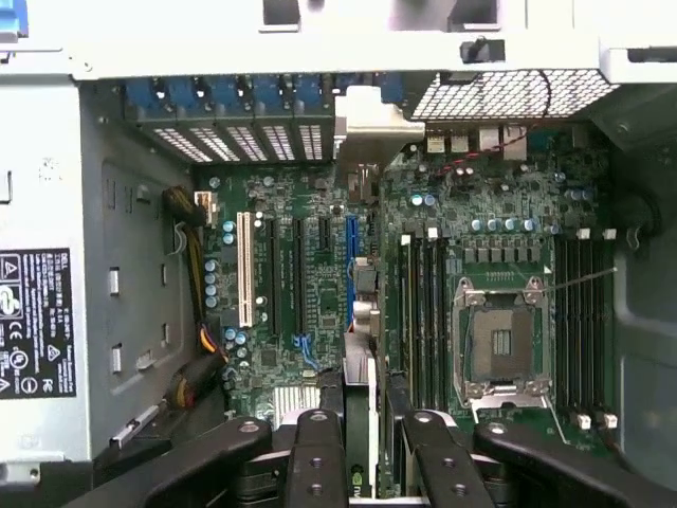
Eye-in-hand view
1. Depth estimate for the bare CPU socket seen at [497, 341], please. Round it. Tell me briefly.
Measured from the camera, the bare CPU socket seen at [497, 341] is 33 cm away.
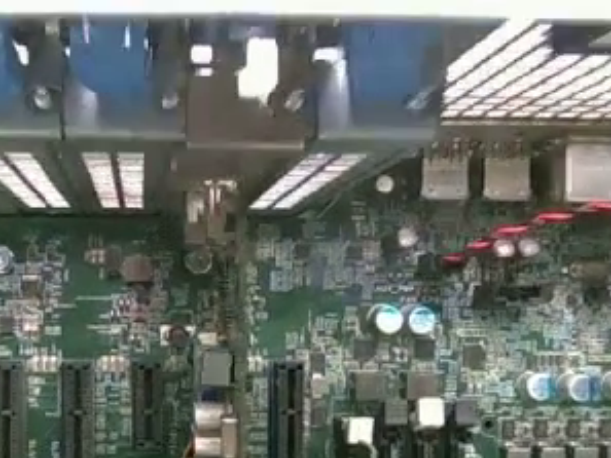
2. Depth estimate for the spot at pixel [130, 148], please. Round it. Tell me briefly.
Measured from the camera, the spot at pixel [130, 148] is 14 cm away.
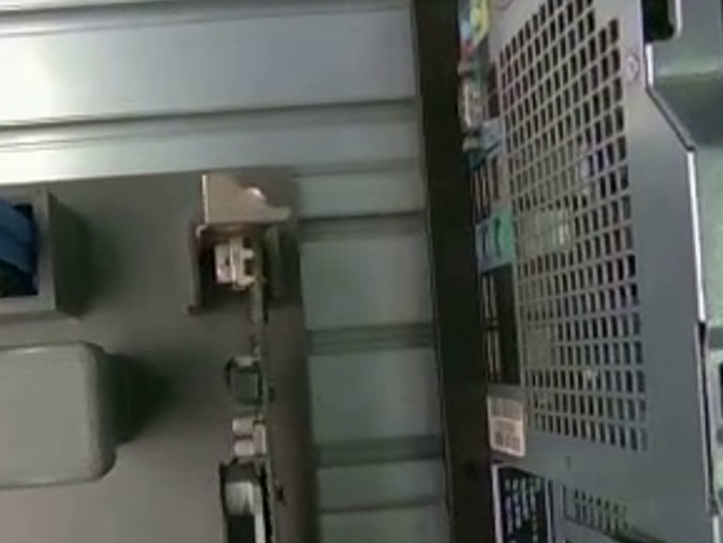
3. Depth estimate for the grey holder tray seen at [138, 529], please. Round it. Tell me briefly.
Measured from the camera, the grey holder tray seen at [138, 529] is 33 cm away.
